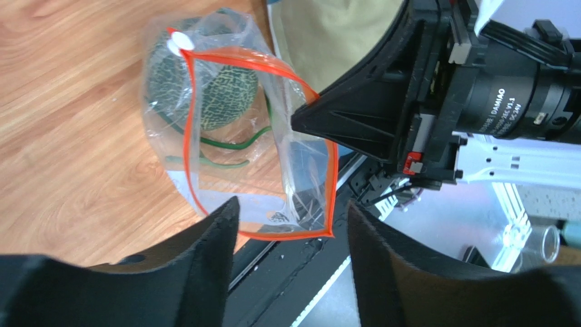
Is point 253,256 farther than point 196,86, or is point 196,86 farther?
point 253,256

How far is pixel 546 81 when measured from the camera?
0.481ft

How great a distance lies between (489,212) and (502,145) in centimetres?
44.5

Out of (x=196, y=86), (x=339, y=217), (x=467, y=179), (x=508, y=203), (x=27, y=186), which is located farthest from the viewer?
(x=508, y=203)

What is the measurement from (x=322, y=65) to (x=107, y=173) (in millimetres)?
295

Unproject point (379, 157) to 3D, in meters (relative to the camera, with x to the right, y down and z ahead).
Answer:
(0.060, -0.006, 0.208)

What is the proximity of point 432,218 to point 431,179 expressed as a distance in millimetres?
239

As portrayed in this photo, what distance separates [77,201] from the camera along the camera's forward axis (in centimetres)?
32.9

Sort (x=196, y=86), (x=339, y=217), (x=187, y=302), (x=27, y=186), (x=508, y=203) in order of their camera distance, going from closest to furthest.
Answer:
(x=187, y=302) < (x=196, y=86) < (x=27, y=186) < (x=339, y=217) < (x=508, y=203)

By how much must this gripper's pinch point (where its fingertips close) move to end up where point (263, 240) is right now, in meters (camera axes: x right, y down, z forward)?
(-0.048, 0.096, 0.304)

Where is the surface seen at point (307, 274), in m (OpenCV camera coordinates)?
(0.020, 0.176, 0.481)

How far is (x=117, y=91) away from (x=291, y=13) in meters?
0.235

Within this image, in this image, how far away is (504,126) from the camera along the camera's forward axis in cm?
16.2

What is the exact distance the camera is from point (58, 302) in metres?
0.039

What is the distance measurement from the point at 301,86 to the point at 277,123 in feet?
0.161

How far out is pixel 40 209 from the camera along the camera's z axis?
1.028ft

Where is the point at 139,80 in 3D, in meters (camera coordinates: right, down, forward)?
(-0.188, -0.105, 0.355)

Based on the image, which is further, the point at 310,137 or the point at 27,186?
the point at 27,186

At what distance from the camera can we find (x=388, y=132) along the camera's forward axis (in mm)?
193

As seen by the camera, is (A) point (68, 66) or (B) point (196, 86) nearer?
(B) point (196, 86)

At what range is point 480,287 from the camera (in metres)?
0.044

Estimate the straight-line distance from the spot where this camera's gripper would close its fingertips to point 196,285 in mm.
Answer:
72

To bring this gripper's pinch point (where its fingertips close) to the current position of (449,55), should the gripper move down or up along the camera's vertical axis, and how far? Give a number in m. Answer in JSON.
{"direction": "up", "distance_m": 0.071}

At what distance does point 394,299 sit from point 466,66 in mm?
112

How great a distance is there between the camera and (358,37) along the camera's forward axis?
35.5cm

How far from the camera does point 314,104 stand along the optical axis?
210 millimetres

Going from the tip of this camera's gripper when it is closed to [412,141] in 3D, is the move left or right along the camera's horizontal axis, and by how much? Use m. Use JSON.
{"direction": "right", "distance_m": 0.072}
